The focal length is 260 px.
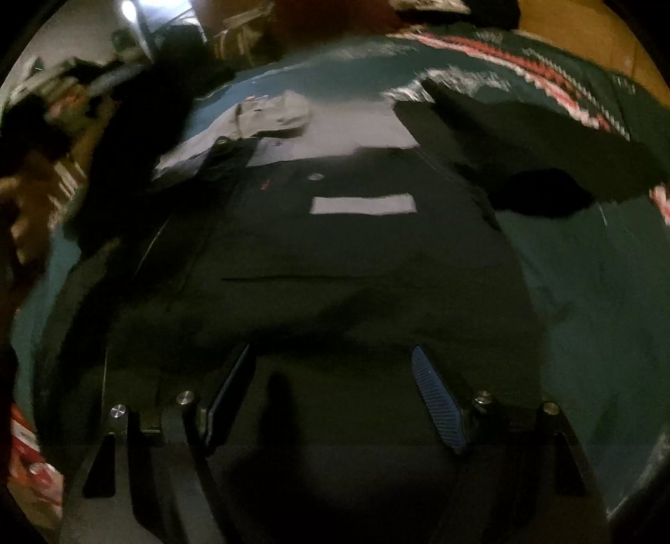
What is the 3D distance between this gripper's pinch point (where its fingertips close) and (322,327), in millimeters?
15

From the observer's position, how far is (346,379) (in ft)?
0.395

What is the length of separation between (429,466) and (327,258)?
0.435 ft

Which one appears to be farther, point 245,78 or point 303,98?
point 245,78

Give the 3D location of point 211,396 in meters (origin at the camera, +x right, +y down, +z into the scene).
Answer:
(-0.040, 0.039, 0.075)

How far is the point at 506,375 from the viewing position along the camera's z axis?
100 mm

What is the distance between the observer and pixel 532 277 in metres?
0.117

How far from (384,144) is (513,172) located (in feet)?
0.427

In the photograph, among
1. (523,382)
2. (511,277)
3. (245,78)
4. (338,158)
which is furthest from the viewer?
(245,78)

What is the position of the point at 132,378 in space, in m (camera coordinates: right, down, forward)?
(-0.149, 0.074, 0.143)

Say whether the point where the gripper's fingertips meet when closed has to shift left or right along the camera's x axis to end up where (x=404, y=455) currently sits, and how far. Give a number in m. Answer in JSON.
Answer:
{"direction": "right", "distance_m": 0.033}

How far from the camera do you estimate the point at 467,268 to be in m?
0.136

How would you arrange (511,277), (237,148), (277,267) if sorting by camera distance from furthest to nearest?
(237,148) > (277,267) > (511,277)

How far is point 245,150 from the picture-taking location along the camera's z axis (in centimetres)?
28.5

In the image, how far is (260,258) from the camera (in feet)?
0.582

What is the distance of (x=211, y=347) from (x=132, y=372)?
8.3 centimetres

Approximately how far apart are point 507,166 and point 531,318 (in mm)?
123

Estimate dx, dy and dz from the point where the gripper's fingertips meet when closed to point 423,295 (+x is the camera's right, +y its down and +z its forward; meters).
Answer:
(0.050, -0.029, 0.005)

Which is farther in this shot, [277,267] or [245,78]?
[245,78]

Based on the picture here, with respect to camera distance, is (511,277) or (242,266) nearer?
(511,277)

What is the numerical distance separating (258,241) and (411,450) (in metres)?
0.168

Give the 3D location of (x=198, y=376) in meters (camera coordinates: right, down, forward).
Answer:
(-0.080, 0.058, 0.135)

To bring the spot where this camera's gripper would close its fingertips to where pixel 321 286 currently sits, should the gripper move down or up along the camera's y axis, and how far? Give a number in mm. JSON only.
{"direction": "up", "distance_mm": 33}

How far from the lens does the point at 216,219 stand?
0.216 meters

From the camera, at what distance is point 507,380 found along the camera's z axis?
3.88 inches

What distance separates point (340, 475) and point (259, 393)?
0.060 metres

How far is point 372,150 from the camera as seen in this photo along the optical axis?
227mm
